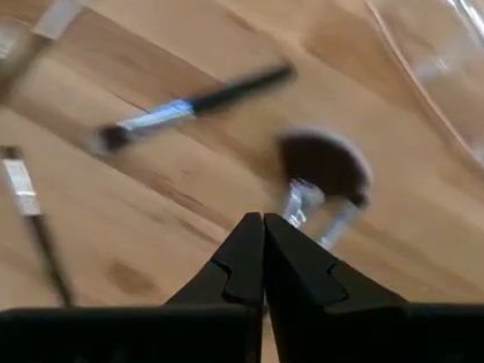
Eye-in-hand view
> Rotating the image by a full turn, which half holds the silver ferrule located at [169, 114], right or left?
Left.
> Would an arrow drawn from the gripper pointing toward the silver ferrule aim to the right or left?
Left.
